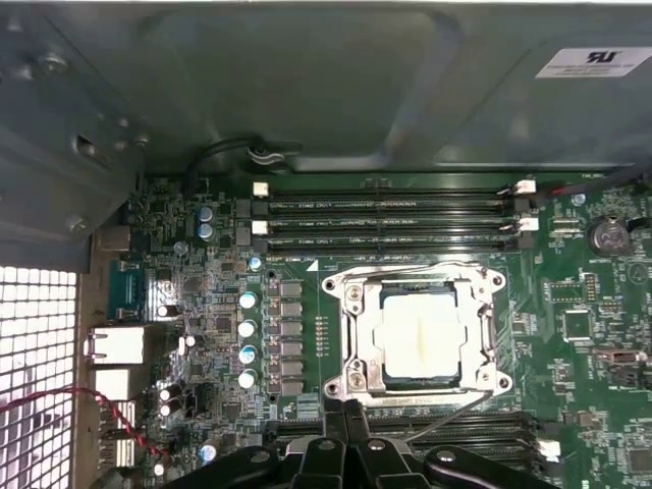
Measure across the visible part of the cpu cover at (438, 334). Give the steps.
Actual span ~ 8.2 cm
Endpoints: (342, 337), (493, 333)
Apparent span = sqrt((493 - 342)**2 + (337 - 333)**2) = 151 px
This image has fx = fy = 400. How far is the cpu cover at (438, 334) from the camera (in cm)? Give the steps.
Depth = focal length * actual span / apparent span = 400 * 8.2 / 151 = 21.7 cm
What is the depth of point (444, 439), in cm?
21.2
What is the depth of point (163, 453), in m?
0.189
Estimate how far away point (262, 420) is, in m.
0.213
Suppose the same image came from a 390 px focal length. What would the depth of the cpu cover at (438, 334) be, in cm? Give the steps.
Depth = focal length * actual span / apparent span = 390 * 8.2 / 151 = 21.2 cm
